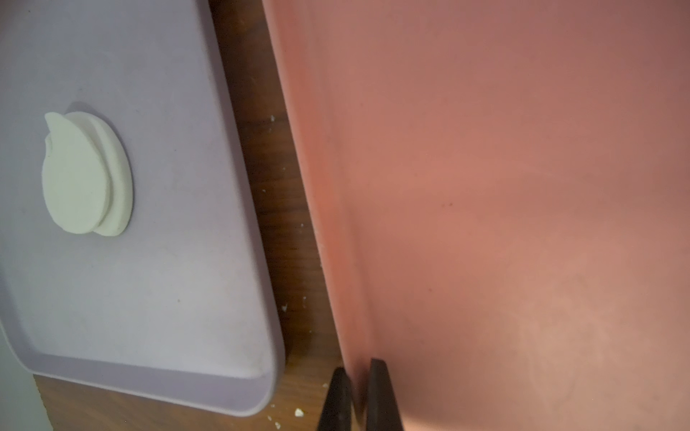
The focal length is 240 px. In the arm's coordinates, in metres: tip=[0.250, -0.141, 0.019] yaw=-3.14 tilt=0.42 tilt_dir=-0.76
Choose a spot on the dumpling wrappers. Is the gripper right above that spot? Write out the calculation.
Dumpling wrappers: at (86, 175)
Where the gripper would land: (348, 350)
Error right in the image ≈ -0.145 m
Error up in the image ≈ 0.067 m
Image right, in the arm's axes = (cos(yaw), sin(yaw)) = (cos(-3.14), sin(-3.14)) = (-1.000, -0.002)
Image up, in the arm's axes = (-sin(yaw), cos(yaw)) = (0.002, -1.000)
Move = error right * image right + error up * image up = -0.145 * (-1.000, -0.002) + 0.067 * (0.002, -1.000) = (0.145, -0.067) m
Goal = tip + move = (0.250, -0.141) + (0.145, -0.067) = (0.395, -0.208) m
Length of the move = sqrt(0.145^2 + (-0.067)^2) = 0.160 m
Lined up (within 0.02 m)? 0.160 >= 0.02, so no
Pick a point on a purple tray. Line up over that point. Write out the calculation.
Purple tray: at (168, 299)
Where the gripper would land: (348, 350)
Error right in the image ≈ -0.108 m
Error up in the image ≈ 0.002 m
Image right, in the arm's axes = (cos(yaw), sin(yaw)) = (cos(-3.14), sin(-3.14)) = (-1.000, -0.002)
Image up, in the arm's axes = (-sin(yaw), cos(yaw)) = (0.002, -1.000)
Move = error right * image right + error up * image up = -0.108 * (-1.000, -0.002) + 0.002 * (0.002, -1.000) = (0.108, -0.002) m
Goal = tip + move = (0.250, -0.141) + (0.108, -0.002) = (0.358, -0.143) m
Length of the move = sqrt(0.108^2 + (-0.002)^2) = 0.108 m
Already lined up (within 0.02 m)? 0.108 >= 0.02, so no
